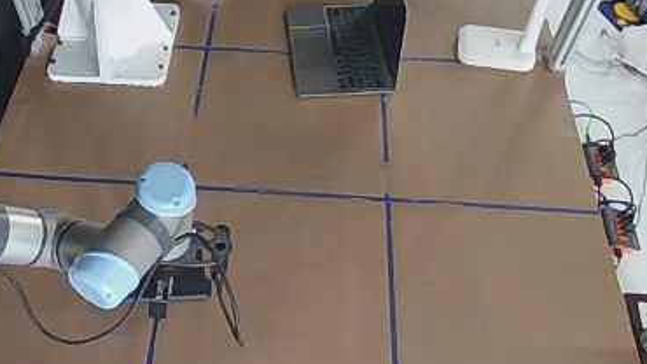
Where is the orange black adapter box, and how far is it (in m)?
(602, 160), 1.379 m
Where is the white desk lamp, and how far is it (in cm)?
(480, 46), 145.2 cm
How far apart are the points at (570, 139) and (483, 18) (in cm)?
40.5
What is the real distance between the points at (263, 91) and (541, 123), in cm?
58.8
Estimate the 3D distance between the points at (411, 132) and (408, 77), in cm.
15.7
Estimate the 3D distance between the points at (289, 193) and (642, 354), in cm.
66.1
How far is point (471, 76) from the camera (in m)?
1.437
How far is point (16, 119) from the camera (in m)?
1.352
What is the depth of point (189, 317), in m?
1.094
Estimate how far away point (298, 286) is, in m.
1.129
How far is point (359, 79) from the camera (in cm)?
141.6
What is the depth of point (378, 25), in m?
1.514
